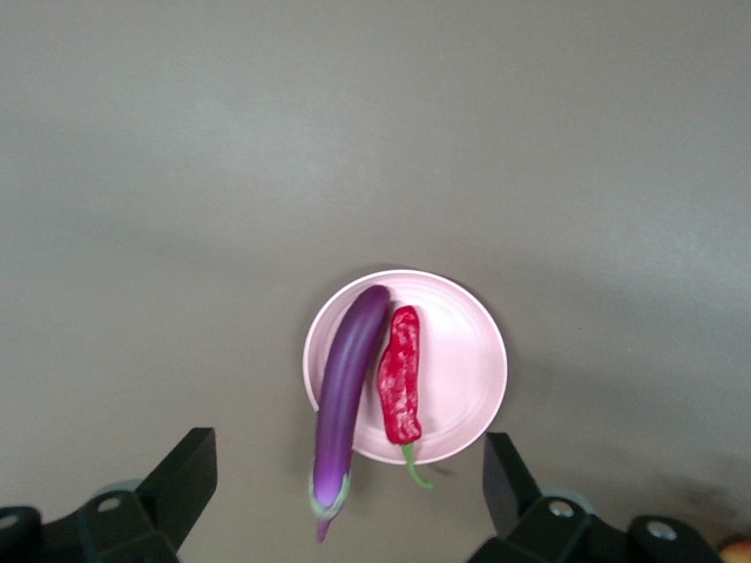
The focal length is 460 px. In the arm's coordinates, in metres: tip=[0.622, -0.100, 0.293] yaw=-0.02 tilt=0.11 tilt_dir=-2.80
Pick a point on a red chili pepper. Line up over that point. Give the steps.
Red chili pepper: pixel (399, 387)
Going straight down, the gripper lands at: (398, 315)
Gap right in the picture ≈ 0.000 m
Gap up in the picture ≈ -0.067 m
Picture right, in the arm's axes = (cos(yaw), sin(yaw)) = (cos(-0.02), sin(-0.02)) = (1.000, -0.020)
Picture up, in the arm's axes = (-sin(yaw), cos(yaw)) = (0.020, 1.000)
Move = gap right · picture right + gap up · picture up = 0.000 · (1.000, -0.020) + (-0.067) · (0.020, 1.000) = (-0.001, -0.067) m
Goal = tip + move = (0.622, -0.100) + (-0.001, -0.067) = (0.621, -0.167) m
Length of the move = √((-0.001)² + (-0.067)²) = 0.067 m
Lined up already (within 0.02 m)? 0.067 ≥ 0.02, so no
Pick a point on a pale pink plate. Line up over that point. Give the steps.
Pale pink plate: pixel (465, 353)
Going straight down, the gripper lands at: (398, 315)
Gap right in the picture ≈ 0.065 m
Gap up in the picture ≈ -0.044 m
Picture right, in the arm's axes = (cos(yaw), sin(yaw)) = (cos(-0.02), sin(-0.02)) = (1.000, -0.020)
Picture up, in the arm's axes = (-sin(yaw), cos(yaw)) = (0.020, 1.000)
Move = gap right · picture right + gap up · picture up = 0.065 · (1.000, -0.020) + (-0.044) · (0.020, 1.000) = (0.064, -0.045) m
Goal = tip + move = (0.622, -0.100) + (0.064, -0.045) = (0.686, -0.145) m
Length of the move = √(0.064² + (-0.045)²) = 0.078 m
Lined up already (within 0.02 m)? 0.078 ≥ 0.02, so no
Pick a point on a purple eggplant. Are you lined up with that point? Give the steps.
Purple eggplant: pixel (345, 387)
Going straight down, the gripper lands at: (398, 315)
Gap right in the picture ≈ -0.048 m
Gap up in the picture ≈ -0.063 m
Picture right, in the arm's axes = (cos(yaw), sin(yaw)) = (cos(-0.02), sin(-0.02)) = (1.000, -0.020)
Picture up, in the arm's axes = (-sin(yaw), cos(yaw)) = (0.020, 1.000)
Move = gap right · picture right + gap up · picture up = -0.048 · (1.000, -0.020) + (-0.063) · (0.020, 1.000) = (-0.049, -0.062) m
Goal = tip + move = (0.622, -0.100) + (-0.049, -0.062) = (0.573, -0.162) m
Length of the move = √((-0.049)² + (-0.062)²) = 0.079 m
Lined up (within 0.02 m)? 0.079 ≥ 0.02, so no
